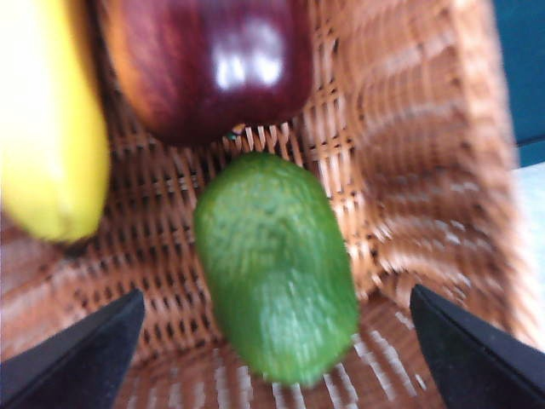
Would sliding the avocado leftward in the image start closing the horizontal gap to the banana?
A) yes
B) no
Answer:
A
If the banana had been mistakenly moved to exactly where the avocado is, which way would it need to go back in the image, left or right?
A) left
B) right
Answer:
A
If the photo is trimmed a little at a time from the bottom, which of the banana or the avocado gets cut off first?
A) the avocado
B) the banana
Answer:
A
